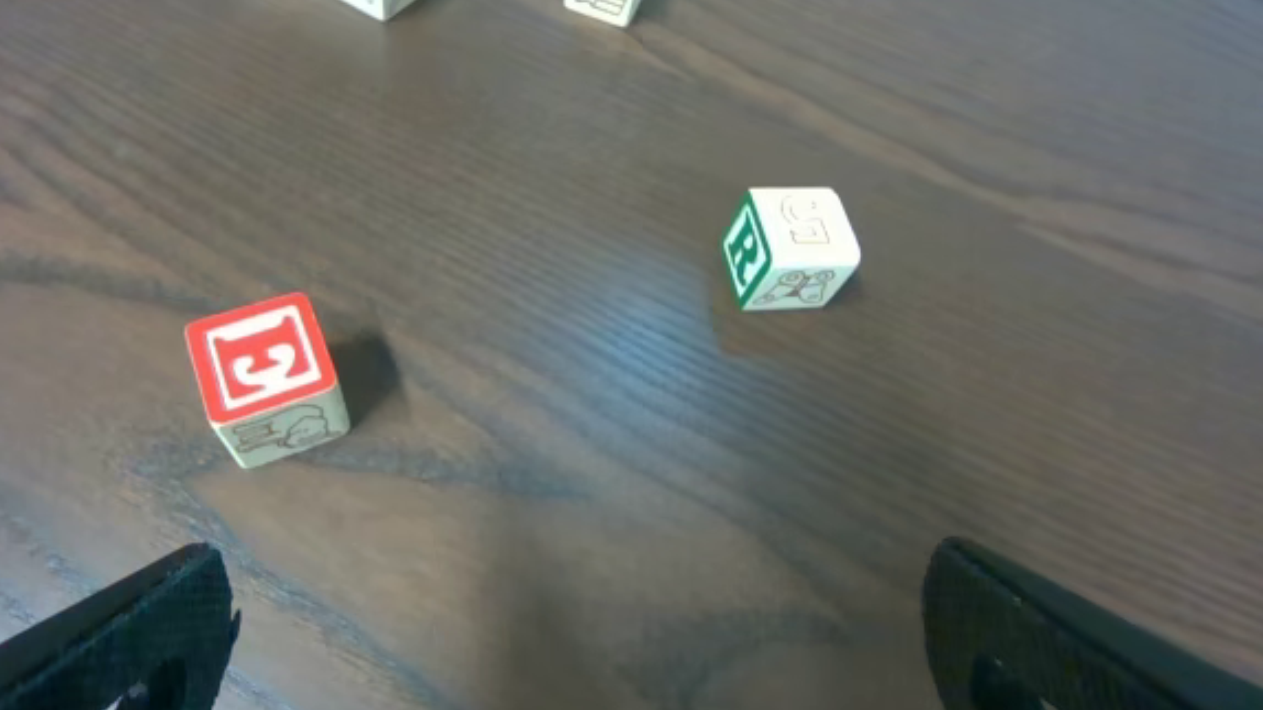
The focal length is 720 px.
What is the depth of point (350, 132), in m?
0.253
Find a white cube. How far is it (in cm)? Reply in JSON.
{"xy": [788, 240], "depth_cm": 21.9}
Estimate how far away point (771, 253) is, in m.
0.217
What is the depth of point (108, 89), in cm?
24.8
